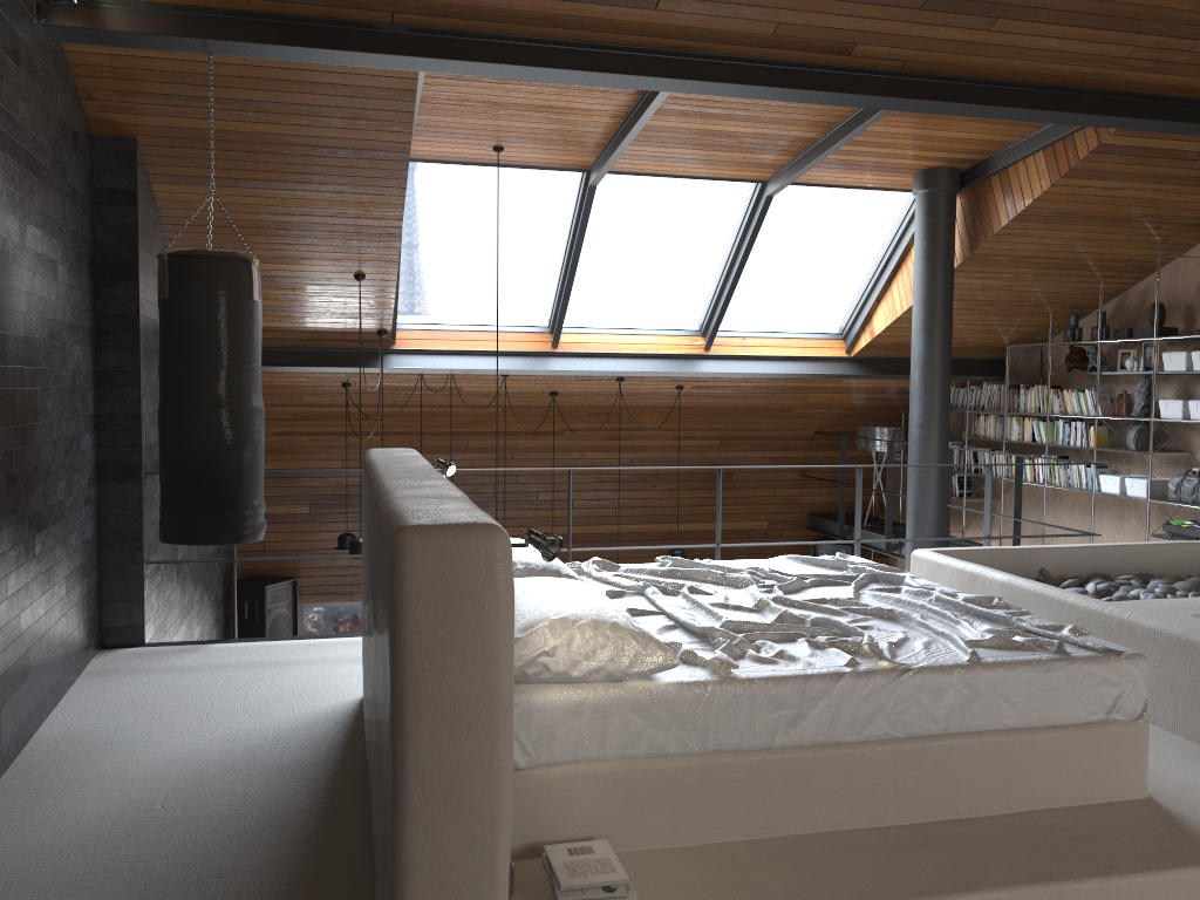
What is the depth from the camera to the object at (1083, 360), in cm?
831.4
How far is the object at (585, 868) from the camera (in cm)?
247.2
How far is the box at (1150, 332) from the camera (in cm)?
759.1
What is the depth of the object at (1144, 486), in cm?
761.6
